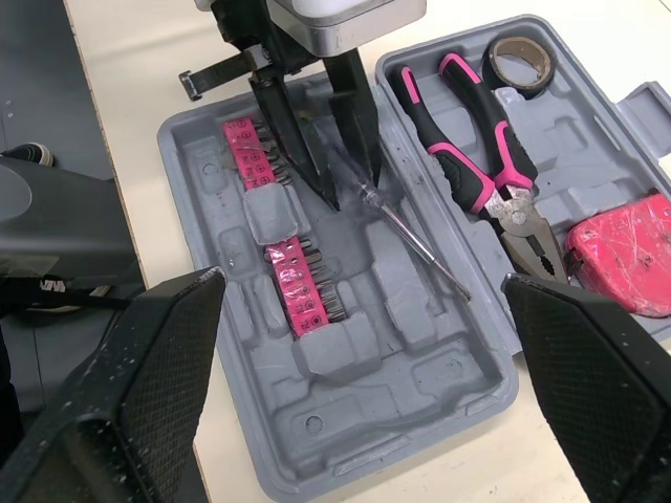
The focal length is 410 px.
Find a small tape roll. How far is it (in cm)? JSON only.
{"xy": [527, 49], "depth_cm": 25.4}
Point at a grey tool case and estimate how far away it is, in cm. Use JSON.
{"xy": [343, 400], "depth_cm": 18.5}
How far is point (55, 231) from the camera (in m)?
0.314
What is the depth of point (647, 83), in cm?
21.8
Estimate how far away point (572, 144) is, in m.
0.239
